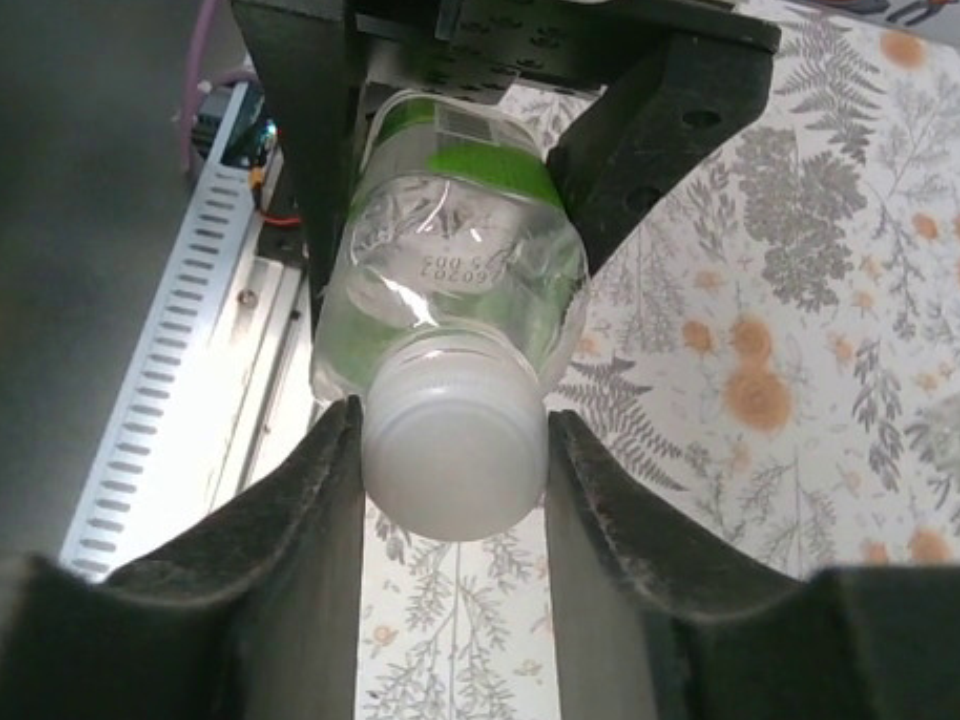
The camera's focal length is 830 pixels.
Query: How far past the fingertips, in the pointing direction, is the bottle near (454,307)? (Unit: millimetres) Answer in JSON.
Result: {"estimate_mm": 24}
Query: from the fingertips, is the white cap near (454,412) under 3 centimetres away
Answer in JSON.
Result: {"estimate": true}
